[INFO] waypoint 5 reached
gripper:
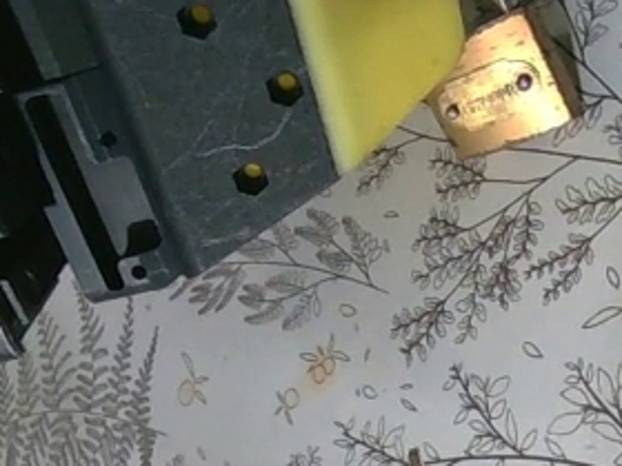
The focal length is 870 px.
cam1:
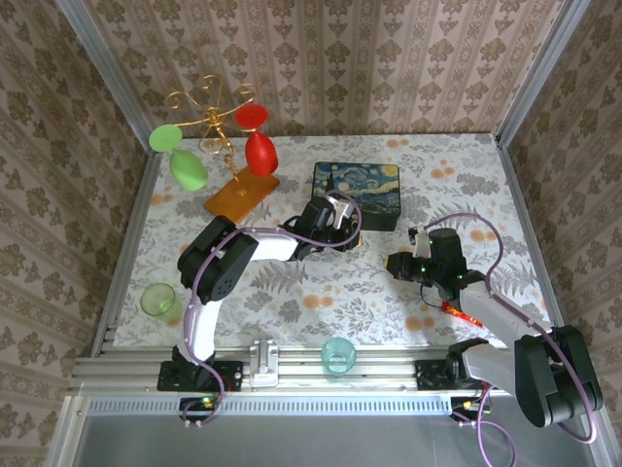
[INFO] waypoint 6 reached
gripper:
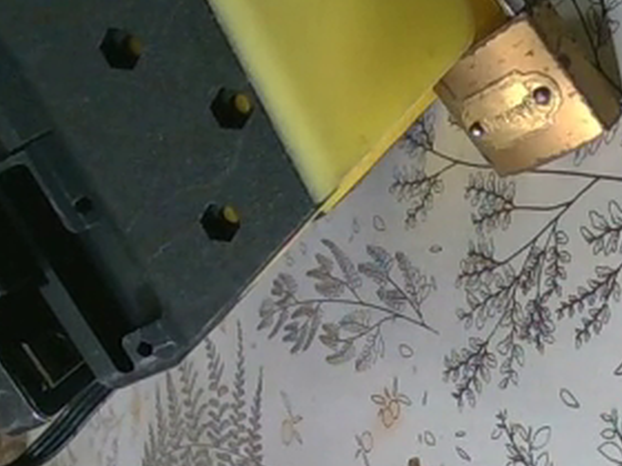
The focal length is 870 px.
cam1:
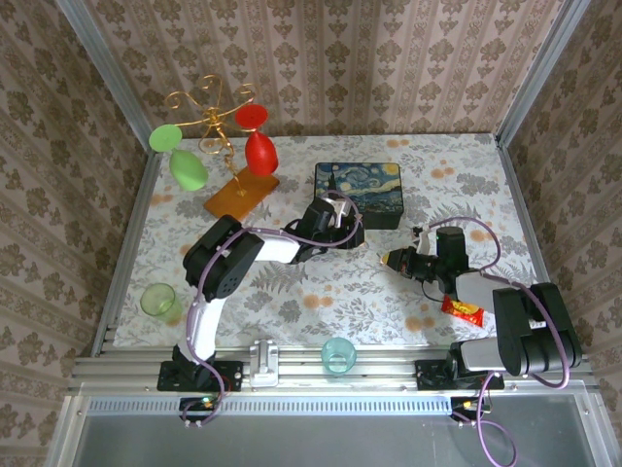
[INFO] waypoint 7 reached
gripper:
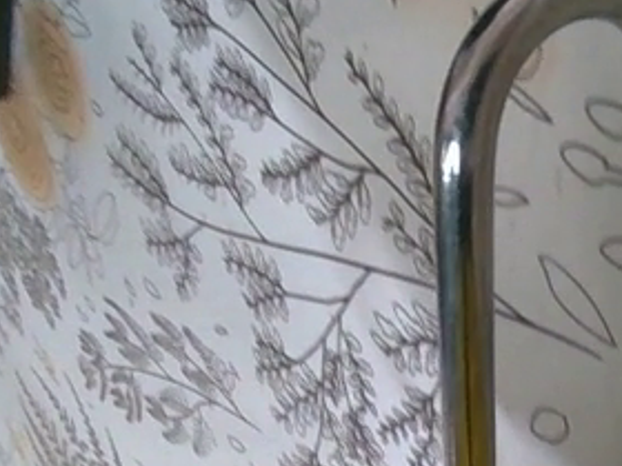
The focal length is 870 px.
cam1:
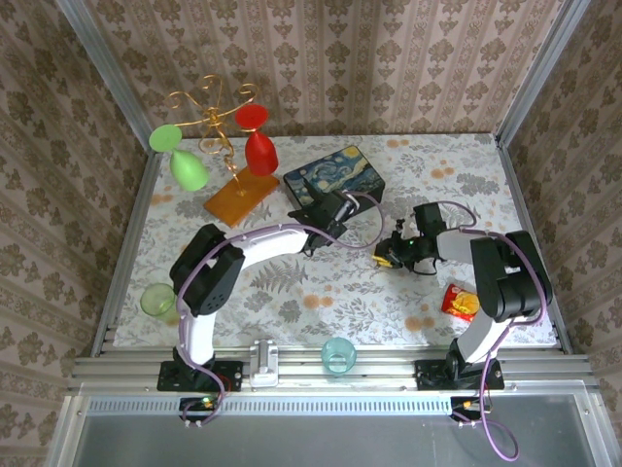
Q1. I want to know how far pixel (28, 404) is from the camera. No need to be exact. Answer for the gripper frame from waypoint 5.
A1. Approximately 365mm.

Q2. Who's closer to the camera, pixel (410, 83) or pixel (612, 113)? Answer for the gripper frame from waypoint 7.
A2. Pixel (612, 113).

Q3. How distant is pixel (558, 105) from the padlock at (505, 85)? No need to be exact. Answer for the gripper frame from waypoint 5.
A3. Approximately 12mm.

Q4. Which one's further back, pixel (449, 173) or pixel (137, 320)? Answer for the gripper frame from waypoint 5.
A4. Pixel (137, 320).

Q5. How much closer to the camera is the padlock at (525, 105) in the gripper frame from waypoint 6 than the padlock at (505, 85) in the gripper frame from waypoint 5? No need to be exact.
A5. 26mm.

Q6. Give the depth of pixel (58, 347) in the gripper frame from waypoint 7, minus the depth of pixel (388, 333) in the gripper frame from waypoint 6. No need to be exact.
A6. 51mm.

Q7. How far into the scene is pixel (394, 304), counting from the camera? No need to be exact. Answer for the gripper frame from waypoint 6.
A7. Approximately 222mm.

